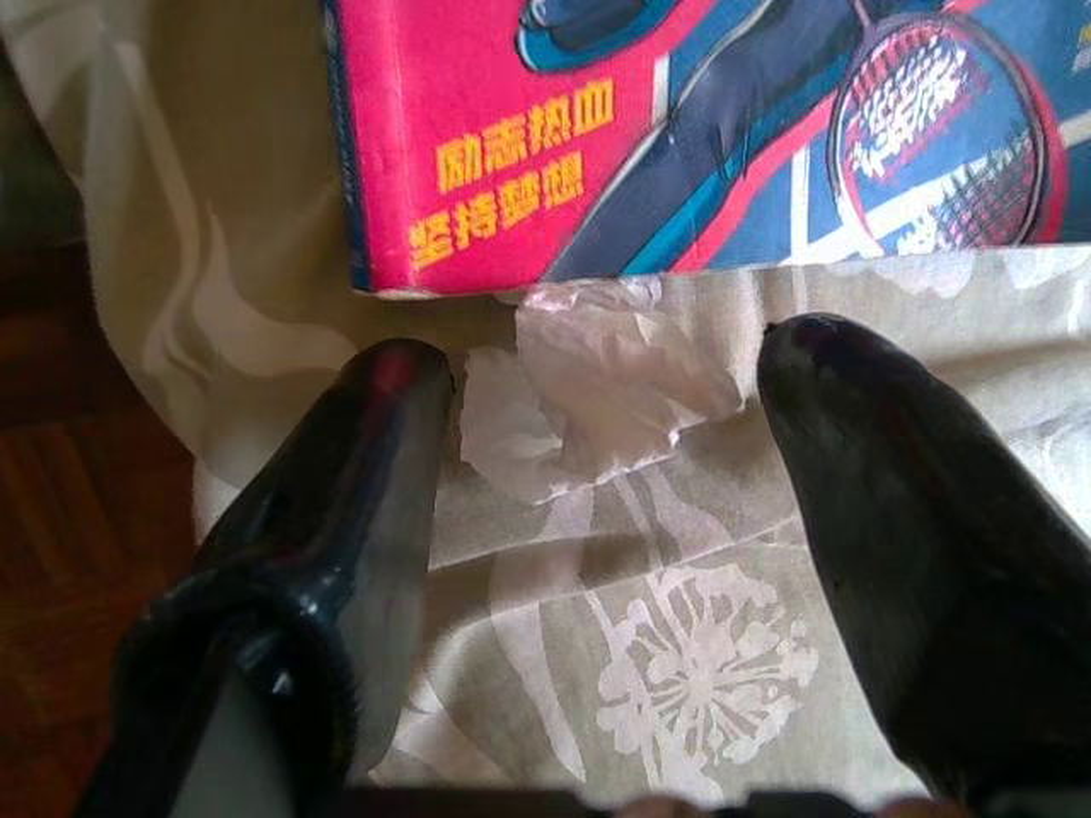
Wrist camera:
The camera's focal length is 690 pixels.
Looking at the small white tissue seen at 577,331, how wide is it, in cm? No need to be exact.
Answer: 4 centimetres
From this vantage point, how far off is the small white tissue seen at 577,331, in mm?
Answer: 104 millimetres
